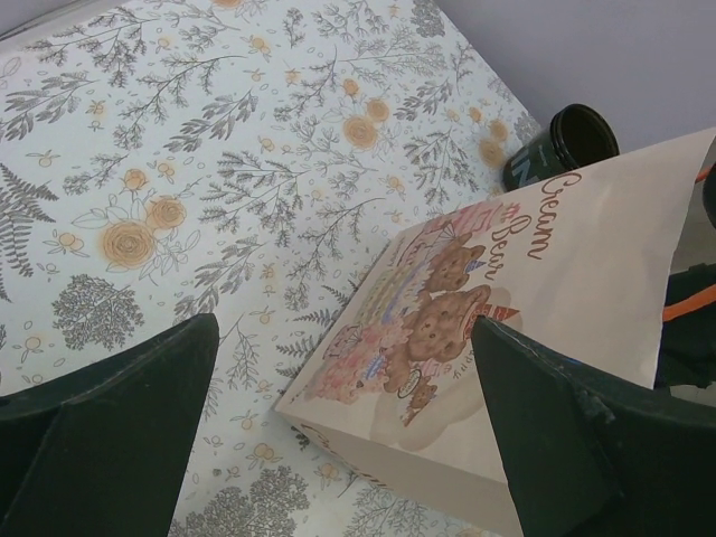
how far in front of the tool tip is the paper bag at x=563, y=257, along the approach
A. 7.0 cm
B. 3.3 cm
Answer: A.
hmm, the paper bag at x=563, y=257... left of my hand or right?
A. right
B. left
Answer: A.
